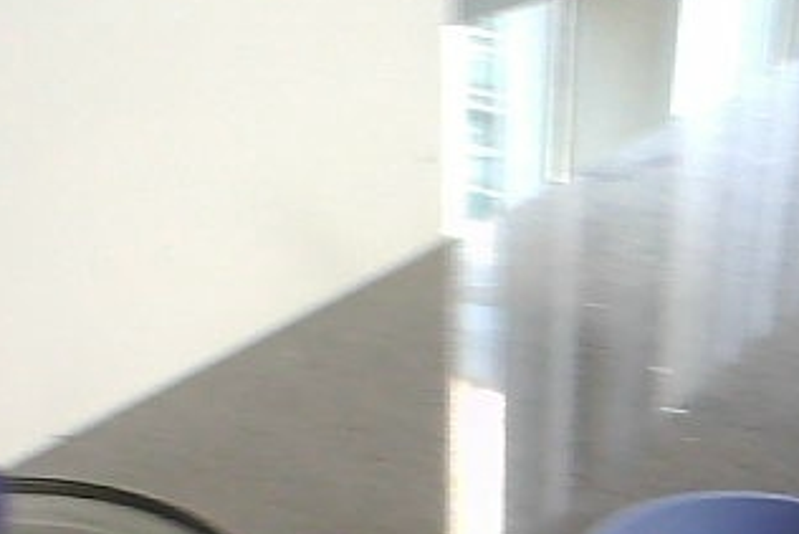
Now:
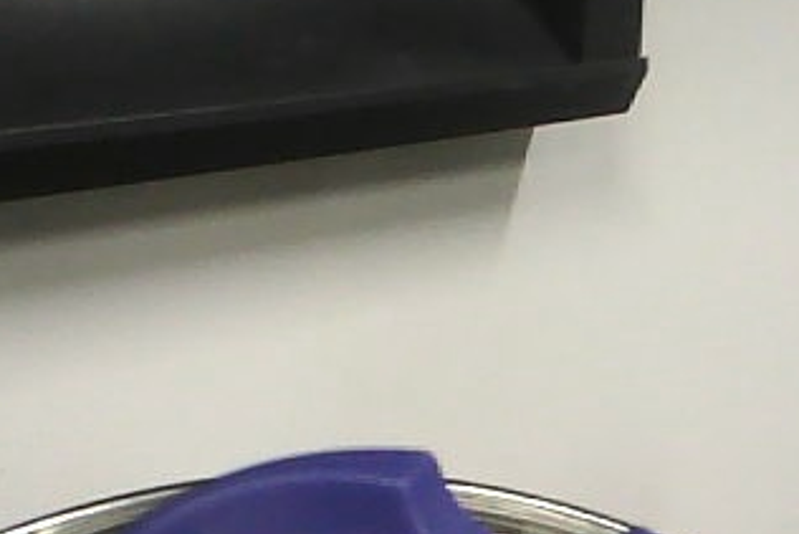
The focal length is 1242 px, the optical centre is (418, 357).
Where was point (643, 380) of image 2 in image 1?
[78, 140]
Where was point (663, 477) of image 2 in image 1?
[118, 251]
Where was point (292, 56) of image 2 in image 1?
out of view
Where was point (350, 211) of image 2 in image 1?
out of view
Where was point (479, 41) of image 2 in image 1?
out of view
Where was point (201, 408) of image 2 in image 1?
out of view
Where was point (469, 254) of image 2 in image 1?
out of view
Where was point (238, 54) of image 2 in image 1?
out of view
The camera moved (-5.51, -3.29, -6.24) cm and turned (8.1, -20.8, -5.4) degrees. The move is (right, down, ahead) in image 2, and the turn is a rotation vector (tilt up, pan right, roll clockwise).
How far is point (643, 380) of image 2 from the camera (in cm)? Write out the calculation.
In image 1: (78, 140)
Lens distortion: small
Corrected for the turn = (78, 140) rotated by (-8.1, 20.8, 5.4) degrees = (552, 314)
Disparity in x = 552 - 643 = -91 px
Pixels from centre = 552 - 418 = 134 px
Depth = (focal length × move right - pixels from centre × move ahead) / disparity = (1242 × (-5.51) - 134 × (-6.24)) / (-91) = (-6843.42 - (-836.16)) / (-91) = -6007.26 / (-91) = 66.0 cm
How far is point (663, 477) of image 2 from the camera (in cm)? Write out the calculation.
In image 1: (118, 251)
Lens distortion: small
Corrected for the turn = (118, 251) rotated by (-8.1, 20.8, 5.4) degrees = (578, 423)
Disparity in x = 578 - 663 = -85 px
Pixels from centre = 578 - 418 = 160 px
Depth = (focal length × move right - pixels from centre × move ahead) / disparity = (1242 × (-5.51) - 160 × (-6.24)) / (-85) = (-6843.42 - (-998.4)) / (-85) = -5845.02 / (-85) = 68.8 cm
